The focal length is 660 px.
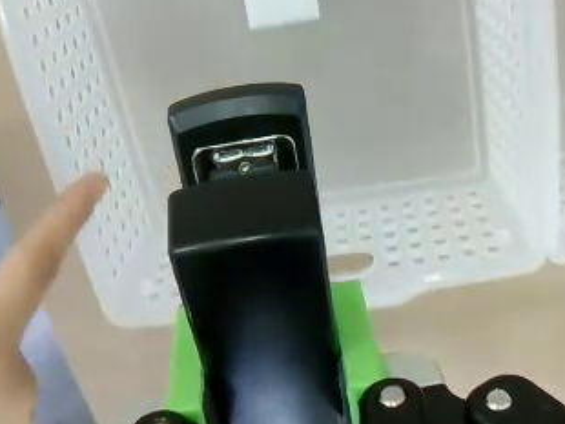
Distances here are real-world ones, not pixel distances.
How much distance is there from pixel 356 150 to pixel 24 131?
0.17 m

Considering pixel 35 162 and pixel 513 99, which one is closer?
pixel 513 99

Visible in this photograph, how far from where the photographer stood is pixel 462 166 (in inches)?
13.37

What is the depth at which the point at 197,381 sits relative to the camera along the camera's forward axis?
4.66 inches

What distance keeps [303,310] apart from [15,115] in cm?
25.5

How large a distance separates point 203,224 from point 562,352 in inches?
14.47

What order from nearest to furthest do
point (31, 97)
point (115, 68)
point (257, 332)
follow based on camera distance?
point (257, 332)
point (31, 97)
point (115, 68)

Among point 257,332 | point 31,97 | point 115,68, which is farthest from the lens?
point 115,68

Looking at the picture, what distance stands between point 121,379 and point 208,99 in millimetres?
297

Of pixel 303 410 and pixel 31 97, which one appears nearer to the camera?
pixel 303 410

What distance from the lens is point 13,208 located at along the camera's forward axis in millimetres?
343

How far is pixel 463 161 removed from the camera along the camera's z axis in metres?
0.34

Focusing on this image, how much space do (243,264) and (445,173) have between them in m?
0.25

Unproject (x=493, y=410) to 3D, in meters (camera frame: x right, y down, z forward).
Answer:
(0.034, 0.033, 0.101)

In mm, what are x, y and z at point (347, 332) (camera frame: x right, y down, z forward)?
(13, 24, 130)

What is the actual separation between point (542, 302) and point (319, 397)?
30.3 centimetres

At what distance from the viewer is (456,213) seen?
325 mm

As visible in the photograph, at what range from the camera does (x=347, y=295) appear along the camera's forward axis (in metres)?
0.14

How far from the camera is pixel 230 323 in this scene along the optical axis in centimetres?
11.7

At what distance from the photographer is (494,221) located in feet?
1.01

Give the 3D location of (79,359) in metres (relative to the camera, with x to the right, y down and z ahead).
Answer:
(-0.125, 0.093, 0.391)

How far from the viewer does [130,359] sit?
1.288ft

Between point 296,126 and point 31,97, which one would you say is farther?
point 31,97
